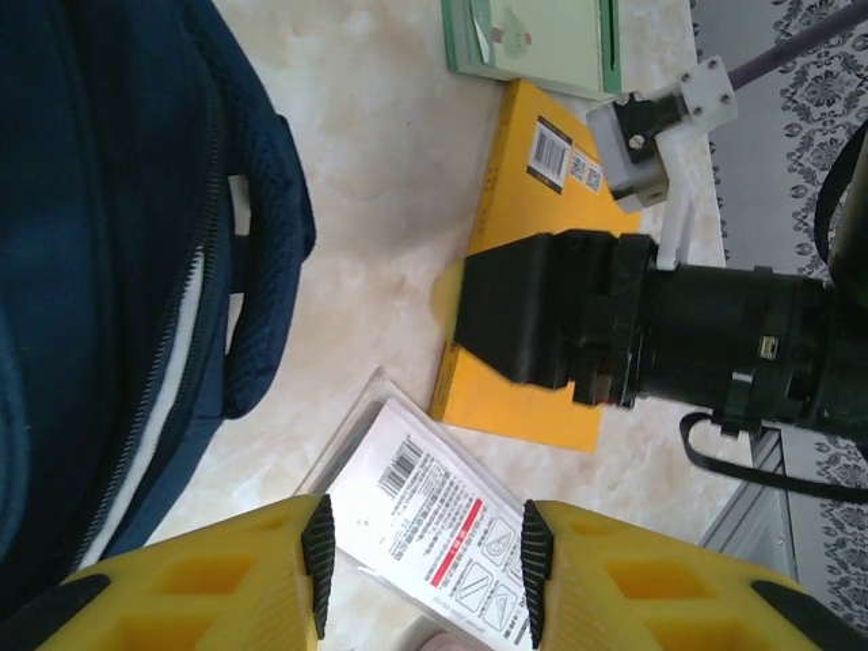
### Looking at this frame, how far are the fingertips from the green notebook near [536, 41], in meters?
The fingertips are 0.339 meters from the green notebook near [536, 41].

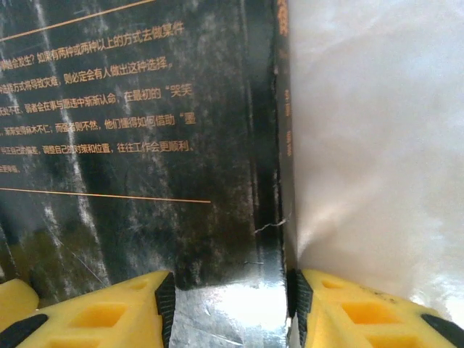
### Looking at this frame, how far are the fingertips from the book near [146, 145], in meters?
The fingertips are 0.054 meters from the book near [146, 145].

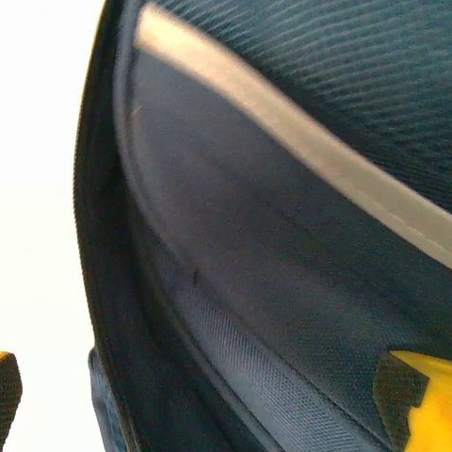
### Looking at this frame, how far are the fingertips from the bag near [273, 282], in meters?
The fingertips are 0.031 meters from the bag near [273, 282].

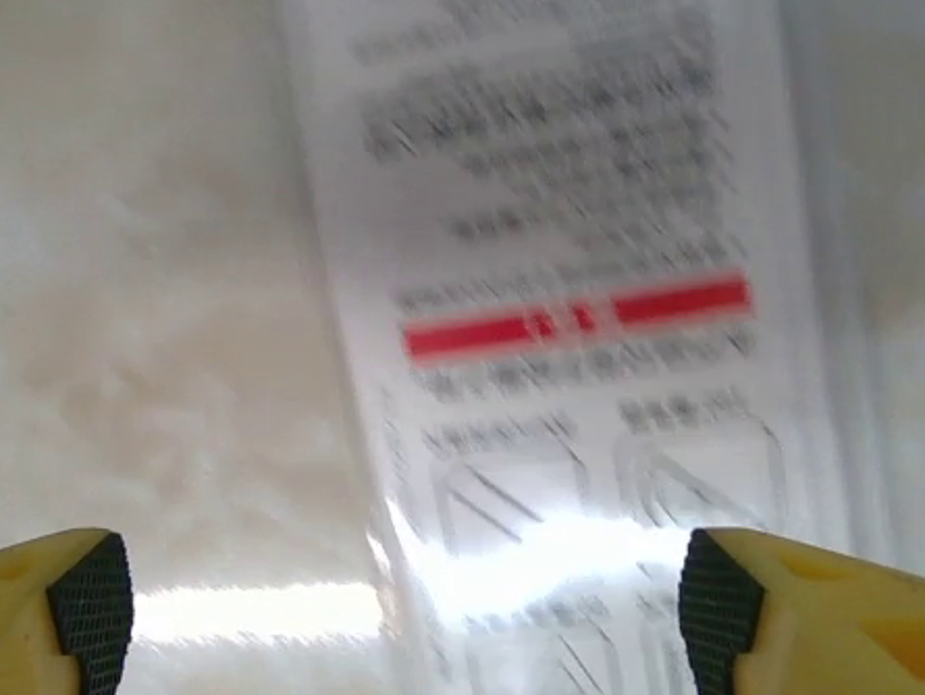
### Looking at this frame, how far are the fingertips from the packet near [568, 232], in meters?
The fingertips are 0.066 meters from the packet near [568, 232].

